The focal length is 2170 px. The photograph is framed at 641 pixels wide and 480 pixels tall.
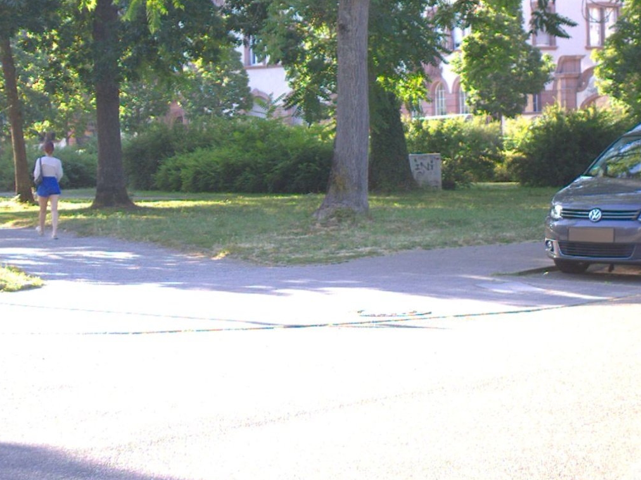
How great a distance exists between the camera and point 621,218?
23081mm

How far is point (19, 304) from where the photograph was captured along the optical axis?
2228 cm

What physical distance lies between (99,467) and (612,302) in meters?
11.2

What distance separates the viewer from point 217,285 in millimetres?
23324

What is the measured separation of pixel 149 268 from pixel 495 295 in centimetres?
630

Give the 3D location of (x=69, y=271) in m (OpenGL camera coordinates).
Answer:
(-3.04, -0.38, -26.30)

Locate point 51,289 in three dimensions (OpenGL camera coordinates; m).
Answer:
(-2.98, -0.54, -23.98)

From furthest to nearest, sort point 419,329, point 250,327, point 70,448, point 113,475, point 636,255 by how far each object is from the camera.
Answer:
1. point 636,255
2. point 250,327
3. point 419,329
4. point 70,448
5. point 113,475

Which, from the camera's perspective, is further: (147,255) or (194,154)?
(194,154)

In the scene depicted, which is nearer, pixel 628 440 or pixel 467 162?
pixel 628 440

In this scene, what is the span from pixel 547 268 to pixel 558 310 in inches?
149

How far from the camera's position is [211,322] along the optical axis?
1957 cm

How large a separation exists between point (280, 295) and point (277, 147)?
37741 millimetres

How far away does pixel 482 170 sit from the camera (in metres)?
56.6

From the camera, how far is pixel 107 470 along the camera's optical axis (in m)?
9.94

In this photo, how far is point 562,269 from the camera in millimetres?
23973

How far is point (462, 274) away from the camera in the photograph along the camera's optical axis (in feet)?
76.1

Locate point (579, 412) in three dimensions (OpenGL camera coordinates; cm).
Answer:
(142, -93, -1200)

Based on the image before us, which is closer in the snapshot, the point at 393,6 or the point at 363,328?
the point at 363,328

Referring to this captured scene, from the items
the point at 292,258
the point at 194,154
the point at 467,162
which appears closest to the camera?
the point at 292,258

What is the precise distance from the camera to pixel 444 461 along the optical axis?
401 inches

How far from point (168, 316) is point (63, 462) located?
404 inches

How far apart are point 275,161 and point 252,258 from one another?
3211cm
